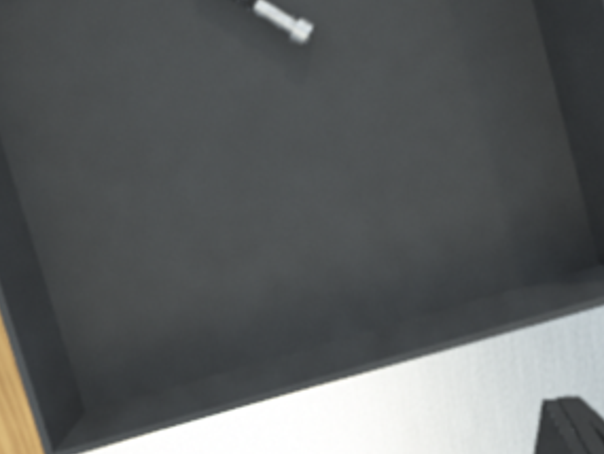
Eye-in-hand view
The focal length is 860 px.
Q: The bin located at x=225, y=143 to the bolt located at x=259, y=5, how far? (in cm) Roughly is fine. Say it as you would aloud.
A: Six centimetres
Q: Would the bolt located at x=259, y=5 be more than 30 centimetres from the camera in this shot? (Y/N)
A: Y
Q: does the camera sit more than 100 centimetres from the bin located at x=225, y=143
(Y/N)
A: N
Q: Is the point at x=473, y=406 at less than 20 centimetres from the camera? (Y/N)
A: N
Q: Please give distance of the point at x=132, y=73 from the point at x=473, y=406. (in cm) Roughly is fine. Say it as you would aloud.
A: Twenty-two centimetres
Q: So how far away from us is the point at x=51, y=342 in this picture? (in cm) Roughly is fine. Say it as you would aloud.
A: Thirty-seven centimetres
